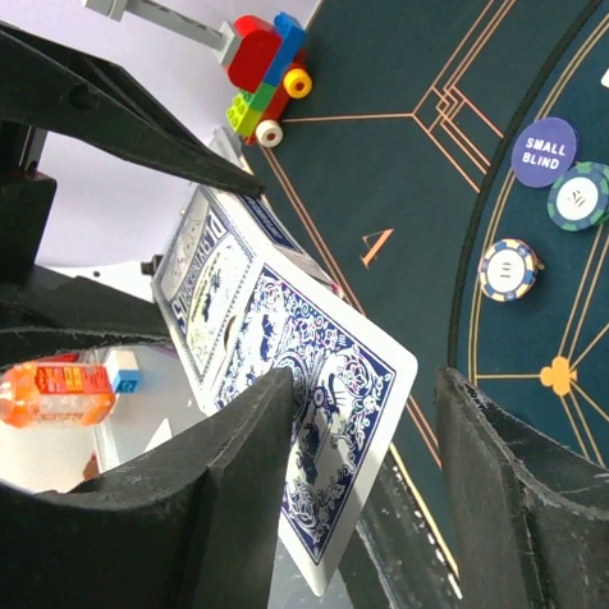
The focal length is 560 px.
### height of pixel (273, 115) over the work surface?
It's 1.7 centimeters up.

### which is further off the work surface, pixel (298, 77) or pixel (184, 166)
It's pixel (184, 166).

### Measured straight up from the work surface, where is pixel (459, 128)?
It's 0.0 centimeters up.

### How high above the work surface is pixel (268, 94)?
It's 3.4 centimeters up.

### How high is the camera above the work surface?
The camera is at 33.6 centimeters.

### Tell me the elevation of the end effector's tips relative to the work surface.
I'd estimate 23.5 centimeters.

